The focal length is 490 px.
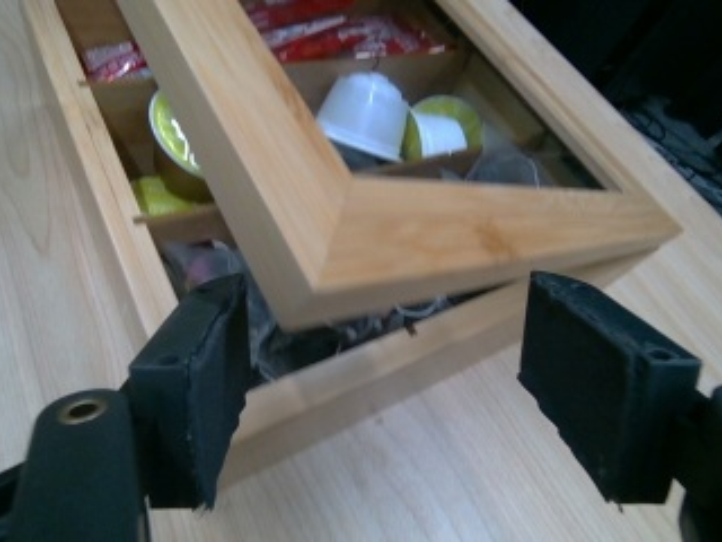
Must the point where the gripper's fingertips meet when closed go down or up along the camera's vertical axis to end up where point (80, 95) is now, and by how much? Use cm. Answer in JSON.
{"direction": "up", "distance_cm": 7.2}

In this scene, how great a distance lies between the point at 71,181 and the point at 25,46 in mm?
110

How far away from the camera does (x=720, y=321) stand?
34.1cm

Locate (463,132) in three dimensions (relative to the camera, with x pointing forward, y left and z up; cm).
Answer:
(27.4, -5.7, 7.7)

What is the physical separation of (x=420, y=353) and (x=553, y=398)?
7.6cm

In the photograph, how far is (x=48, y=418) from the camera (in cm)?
5.9

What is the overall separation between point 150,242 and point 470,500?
6.82 inches

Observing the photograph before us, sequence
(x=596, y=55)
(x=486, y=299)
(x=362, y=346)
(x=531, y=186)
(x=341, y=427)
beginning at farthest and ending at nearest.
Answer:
(x=596, y=55) → (x=531, y=186) → (x=341, y=427) → (x=486, y=299) → (x=362, y=346)

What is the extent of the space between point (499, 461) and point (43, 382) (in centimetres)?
20.2

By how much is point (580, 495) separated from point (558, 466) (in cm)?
1.6

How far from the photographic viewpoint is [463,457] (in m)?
0.23

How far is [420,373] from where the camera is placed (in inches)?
7.54

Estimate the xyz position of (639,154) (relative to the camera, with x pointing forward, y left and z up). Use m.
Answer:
(0.430, -0.240, 0.101)

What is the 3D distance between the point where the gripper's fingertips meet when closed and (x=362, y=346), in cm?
4.9

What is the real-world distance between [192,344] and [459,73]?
0.878 feet

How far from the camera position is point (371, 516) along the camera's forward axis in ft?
0.66

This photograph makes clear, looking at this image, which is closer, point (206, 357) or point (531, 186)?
point (206, 357)

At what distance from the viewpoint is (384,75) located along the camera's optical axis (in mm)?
262

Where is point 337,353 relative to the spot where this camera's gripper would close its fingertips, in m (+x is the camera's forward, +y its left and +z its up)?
(0.057, 0.013, -0.022)

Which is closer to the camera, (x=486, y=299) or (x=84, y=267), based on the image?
(x=486, y=299)

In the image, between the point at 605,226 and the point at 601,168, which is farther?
the point at 601,168

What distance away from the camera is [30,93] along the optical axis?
0.26 metres

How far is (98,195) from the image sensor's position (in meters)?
0.16

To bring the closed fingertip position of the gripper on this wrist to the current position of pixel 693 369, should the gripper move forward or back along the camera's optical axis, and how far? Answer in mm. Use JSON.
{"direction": "back", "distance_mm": 45}

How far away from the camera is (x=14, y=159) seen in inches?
9.42

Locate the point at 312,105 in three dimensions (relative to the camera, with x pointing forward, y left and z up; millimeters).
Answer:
(246, 25, 84)

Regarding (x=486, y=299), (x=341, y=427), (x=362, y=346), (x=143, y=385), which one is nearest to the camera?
(x=143, y=385)
